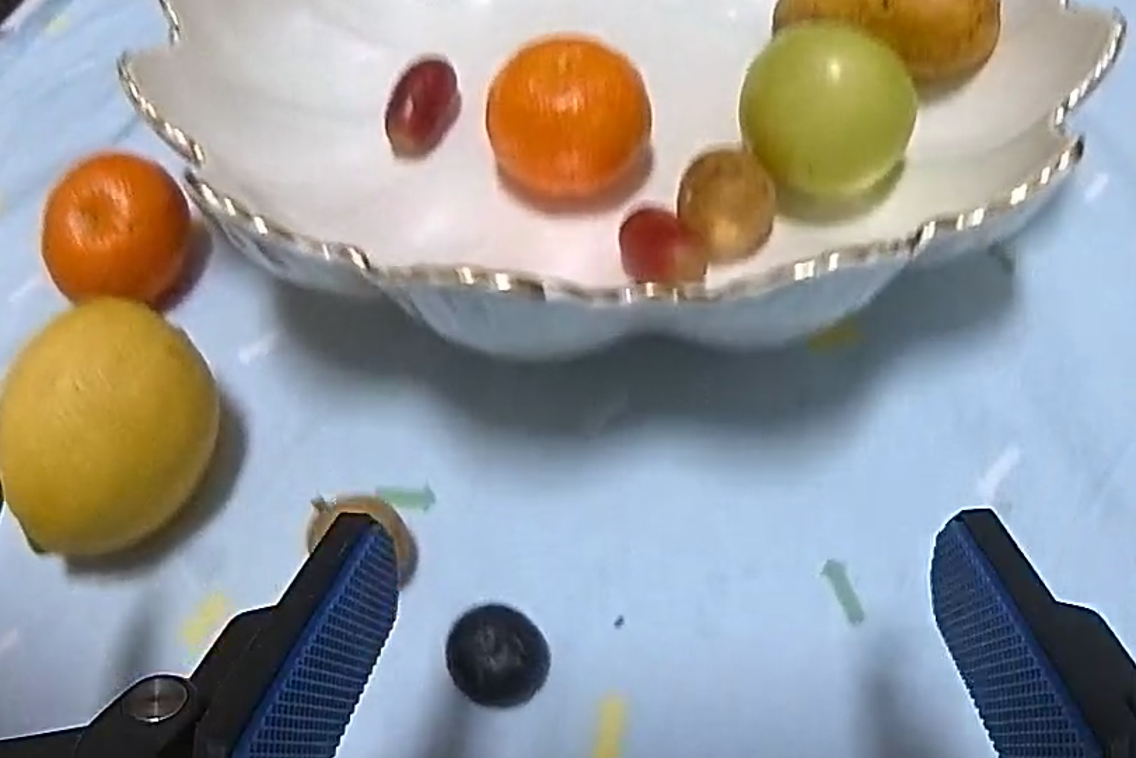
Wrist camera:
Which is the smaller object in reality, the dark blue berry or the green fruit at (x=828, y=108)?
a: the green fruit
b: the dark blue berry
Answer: b: the dark blue berry
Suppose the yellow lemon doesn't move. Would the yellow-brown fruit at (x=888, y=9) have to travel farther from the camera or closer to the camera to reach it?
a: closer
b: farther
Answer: a: closer
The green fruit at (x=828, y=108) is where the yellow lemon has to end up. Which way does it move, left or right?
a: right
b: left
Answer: a: right
